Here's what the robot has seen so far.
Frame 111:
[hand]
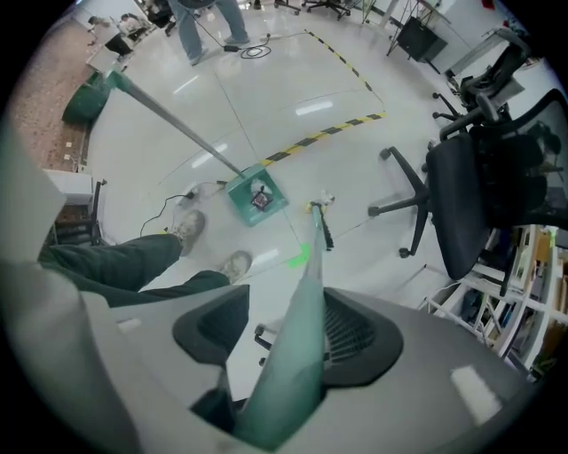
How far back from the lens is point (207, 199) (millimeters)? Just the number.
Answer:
703
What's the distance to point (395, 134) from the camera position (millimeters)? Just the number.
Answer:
651
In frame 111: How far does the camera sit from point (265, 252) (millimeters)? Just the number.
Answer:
722
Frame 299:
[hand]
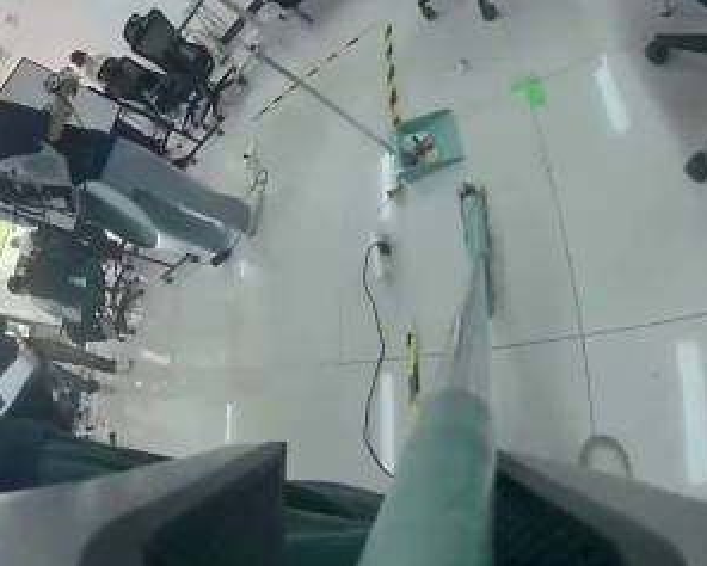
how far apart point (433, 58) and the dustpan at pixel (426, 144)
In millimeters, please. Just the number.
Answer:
478
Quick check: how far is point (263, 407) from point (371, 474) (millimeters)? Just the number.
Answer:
659
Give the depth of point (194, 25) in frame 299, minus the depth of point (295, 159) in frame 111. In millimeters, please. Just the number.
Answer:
2660
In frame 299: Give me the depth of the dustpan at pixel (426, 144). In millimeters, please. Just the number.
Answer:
1231
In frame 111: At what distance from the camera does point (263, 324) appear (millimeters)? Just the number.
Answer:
765
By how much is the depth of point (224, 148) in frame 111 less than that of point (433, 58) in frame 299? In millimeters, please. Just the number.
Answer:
680
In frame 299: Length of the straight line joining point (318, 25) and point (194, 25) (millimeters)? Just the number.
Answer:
2073
